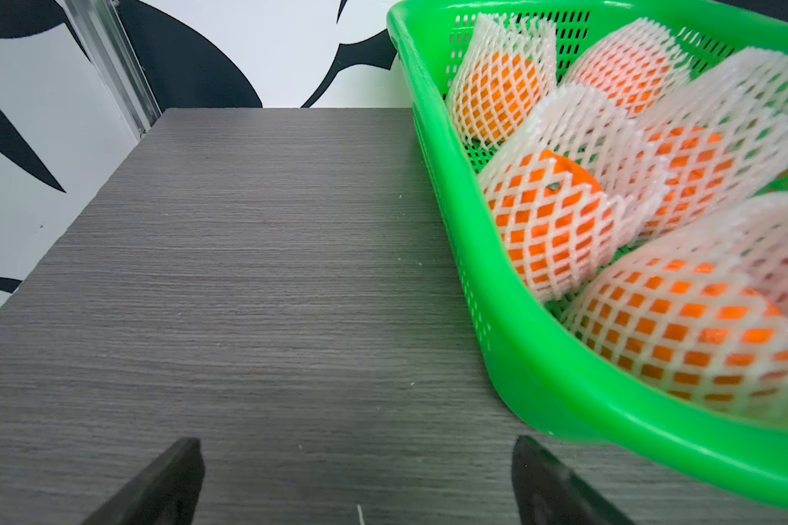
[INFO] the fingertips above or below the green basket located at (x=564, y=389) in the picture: below
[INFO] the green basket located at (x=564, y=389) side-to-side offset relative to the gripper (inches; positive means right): 2.3
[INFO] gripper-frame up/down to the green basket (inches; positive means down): -0.9
